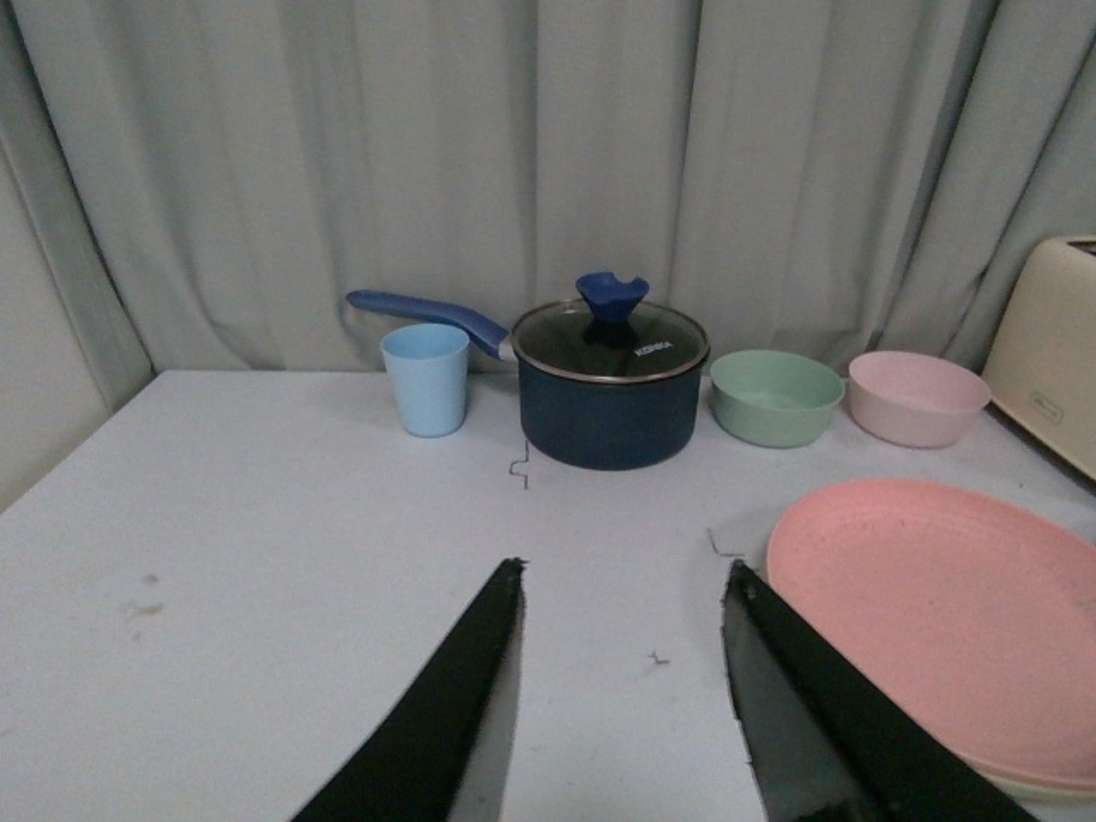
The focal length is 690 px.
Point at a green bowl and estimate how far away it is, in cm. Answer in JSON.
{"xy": [781, 415], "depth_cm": 58.3}
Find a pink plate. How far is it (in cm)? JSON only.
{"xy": [953, 595], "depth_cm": 44.0}
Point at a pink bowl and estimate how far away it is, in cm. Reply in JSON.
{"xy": [915, 411], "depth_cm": 58.3}
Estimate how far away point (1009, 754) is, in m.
0.341
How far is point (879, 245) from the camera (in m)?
0.611
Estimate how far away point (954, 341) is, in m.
0.667
